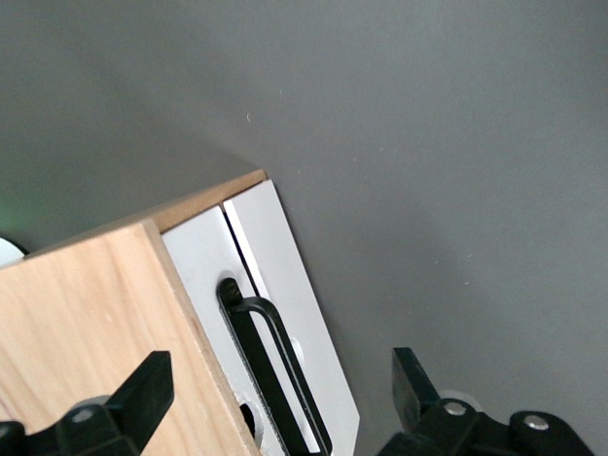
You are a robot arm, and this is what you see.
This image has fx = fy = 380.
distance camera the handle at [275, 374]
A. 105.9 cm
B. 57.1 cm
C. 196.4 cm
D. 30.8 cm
D.
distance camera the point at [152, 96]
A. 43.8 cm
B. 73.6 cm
A.
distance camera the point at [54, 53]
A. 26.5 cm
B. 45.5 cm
B.
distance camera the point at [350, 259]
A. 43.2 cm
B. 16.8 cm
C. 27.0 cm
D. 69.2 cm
A.
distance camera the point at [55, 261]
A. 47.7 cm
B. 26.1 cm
B.
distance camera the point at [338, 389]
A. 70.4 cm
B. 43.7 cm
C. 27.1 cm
B.
